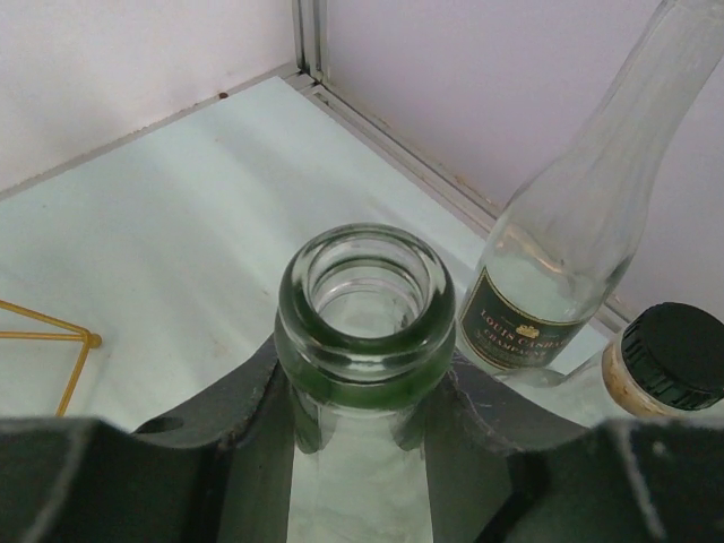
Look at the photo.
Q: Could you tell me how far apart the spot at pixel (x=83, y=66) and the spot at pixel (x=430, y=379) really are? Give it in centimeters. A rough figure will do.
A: 52cm.
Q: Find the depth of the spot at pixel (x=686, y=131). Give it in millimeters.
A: 356mm.
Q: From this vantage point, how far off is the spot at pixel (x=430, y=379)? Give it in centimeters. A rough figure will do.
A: 9cm.
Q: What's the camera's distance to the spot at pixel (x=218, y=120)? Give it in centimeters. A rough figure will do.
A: 55cm.
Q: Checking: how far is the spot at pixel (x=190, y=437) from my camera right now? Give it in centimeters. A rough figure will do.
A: 6cm.
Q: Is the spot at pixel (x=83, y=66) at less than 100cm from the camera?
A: Yes.
